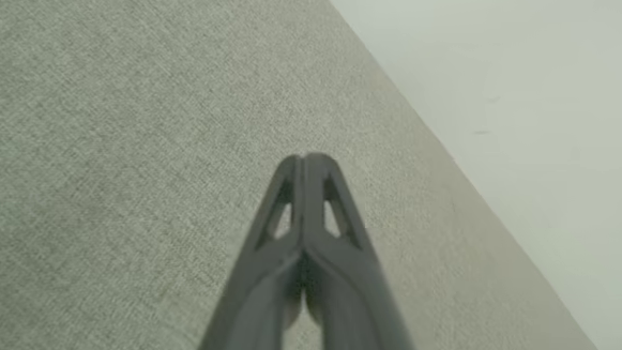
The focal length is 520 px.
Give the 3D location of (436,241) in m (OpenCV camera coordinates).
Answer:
(0.086, 0.045, 0.355)

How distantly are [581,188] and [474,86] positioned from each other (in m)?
0.208

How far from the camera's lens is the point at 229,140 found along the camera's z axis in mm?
232

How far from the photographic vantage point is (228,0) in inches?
11.41

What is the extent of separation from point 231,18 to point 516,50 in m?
0.427

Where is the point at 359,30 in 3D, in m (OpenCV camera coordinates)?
(0.058, -0.173, 0.609)

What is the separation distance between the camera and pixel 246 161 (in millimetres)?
236

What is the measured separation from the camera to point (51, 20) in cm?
18.8

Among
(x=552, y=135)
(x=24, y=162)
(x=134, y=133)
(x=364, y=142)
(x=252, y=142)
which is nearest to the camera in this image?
(x=24, y=162)

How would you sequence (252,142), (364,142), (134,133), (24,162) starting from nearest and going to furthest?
(24,162)
(134,133)
(252,142)
(364,142)

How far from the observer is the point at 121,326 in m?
0.163

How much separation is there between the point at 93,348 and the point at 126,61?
113 mm

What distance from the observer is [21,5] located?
181 millimetres

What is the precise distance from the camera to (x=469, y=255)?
395 millimetres

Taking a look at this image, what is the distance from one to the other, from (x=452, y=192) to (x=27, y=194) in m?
0.351

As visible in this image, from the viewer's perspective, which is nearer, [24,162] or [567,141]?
[24,162]

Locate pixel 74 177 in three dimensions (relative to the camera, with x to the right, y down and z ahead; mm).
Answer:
(-79, 1, 170)

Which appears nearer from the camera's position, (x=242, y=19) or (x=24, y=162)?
(x=24, y=162)

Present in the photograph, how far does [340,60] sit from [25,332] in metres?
0.291

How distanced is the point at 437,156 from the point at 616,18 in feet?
0.952

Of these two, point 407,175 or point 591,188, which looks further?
point 591,188

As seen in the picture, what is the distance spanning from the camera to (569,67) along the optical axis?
1.961 feet

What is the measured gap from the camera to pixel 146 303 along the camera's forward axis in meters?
0.173
